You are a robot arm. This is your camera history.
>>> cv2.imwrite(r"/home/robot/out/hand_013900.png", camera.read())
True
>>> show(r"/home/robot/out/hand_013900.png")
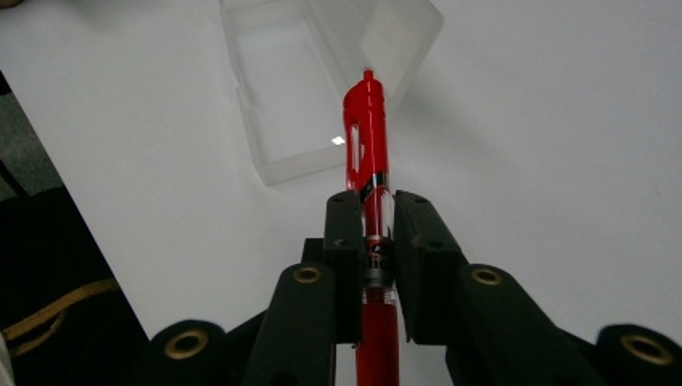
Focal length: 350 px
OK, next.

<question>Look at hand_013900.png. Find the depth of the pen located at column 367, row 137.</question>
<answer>109mm</answer>
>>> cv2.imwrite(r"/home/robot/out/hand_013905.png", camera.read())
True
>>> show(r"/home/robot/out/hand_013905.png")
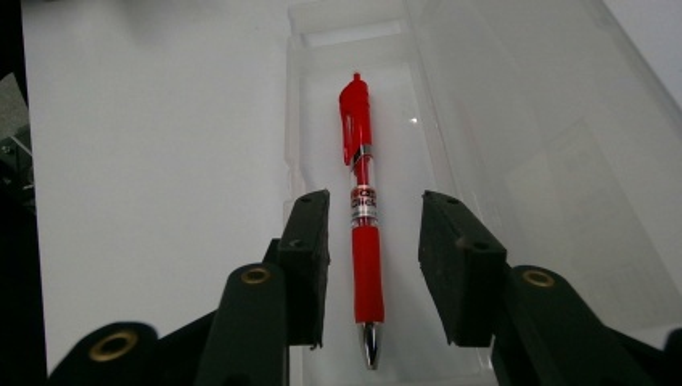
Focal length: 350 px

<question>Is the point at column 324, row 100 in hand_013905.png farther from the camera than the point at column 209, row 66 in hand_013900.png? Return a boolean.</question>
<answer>false</answer>
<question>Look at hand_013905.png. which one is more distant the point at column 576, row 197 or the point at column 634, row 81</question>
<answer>the point at column 634, row 81</answer>
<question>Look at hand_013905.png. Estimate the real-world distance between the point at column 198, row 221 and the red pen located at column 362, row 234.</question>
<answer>85mm</answer>
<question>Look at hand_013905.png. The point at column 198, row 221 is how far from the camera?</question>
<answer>175mm</answer>
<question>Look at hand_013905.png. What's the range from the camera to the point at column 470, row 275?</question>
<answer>72mm</answer>
